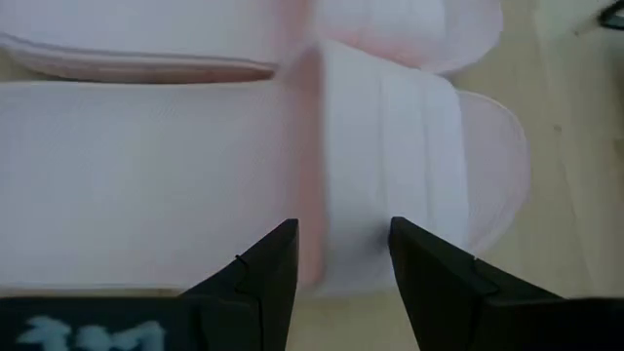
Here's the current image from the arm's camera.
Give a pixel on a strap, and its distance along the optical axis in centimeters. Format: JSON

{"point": [391, 167], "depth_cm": 11.8}

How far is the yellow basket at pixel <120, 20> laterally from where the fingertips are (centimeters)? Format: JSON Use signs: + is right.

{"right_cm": null}

